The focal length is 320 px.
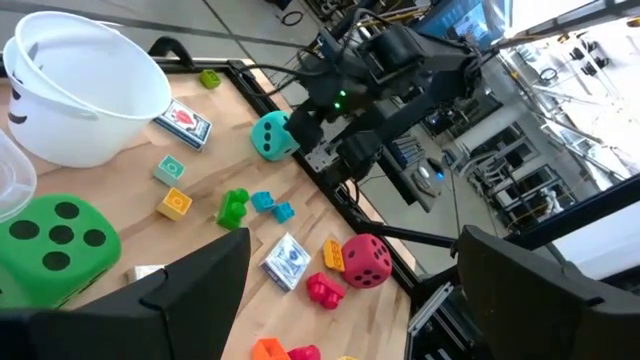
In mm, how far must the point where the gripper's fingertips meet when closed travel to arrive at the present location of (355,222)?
688

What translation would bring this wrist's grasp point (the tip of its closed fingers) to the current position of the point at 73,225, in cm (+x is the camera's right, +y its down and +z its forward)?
(-22.0, 1.7, 16.1)

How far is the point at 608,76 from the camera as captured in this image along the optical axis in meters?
4.23

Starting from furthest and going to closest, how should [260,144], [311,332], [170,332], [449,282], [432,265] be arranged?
1. [432,265]
2. [449,282]
3. [260,144]
4. [311,332]
5. [170,332]

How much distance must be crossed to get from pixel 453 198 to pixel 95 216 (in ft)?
16.84

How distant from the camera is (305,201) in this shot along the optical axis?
71.3 cm

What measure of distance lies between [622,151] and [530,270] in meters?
5.87

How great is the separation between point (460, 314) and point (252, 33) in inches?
142.50

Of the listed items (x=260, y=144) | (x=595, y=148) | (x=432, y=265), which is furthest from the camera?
(x=595, y=148)

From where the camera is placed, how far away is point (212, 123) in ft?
2.07

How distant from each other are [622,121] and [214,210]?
5.68 m

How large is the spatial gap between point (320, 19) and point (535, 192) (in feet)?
15.21

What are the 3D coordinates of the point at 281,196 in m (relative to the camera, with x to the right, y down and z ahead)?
(-0.083, 0.027, 0.656)

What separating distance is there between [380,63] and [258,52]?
3.33 metres

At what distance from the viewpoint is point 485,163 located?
16.631ft

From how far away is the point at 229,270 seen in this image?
0.09 meters

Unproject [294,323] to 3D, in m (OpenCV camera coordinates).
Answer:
(-0.043, 0.212, 0.489)

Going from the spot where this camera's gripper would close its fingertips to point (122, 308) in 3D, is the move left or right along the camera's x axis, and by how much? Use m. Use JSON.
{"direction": "left", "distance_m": 0.046}

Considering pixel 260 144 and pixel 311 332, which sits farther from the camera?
pixel 260 144

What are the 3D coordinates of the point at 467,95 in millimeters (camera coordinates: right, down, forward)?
(286, -173, 637)

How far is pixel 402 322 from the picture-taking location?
712 millimetres

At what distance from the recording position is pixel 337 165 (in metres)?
0.79

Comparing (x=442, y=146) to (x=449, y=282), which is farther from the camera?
(x=442, y=146)

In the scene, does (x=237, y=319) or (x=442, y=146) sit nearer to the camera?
(x=237, y=319)

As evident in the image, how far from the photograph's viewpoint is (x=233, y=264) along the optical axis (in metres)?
0.09

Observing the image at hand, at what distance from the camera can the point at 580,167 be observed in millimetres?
4593

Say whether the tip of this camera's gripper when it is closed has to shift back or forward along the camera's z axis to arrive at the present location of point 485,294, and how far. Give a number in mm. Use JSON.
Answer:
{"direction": "back", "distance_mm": 21}
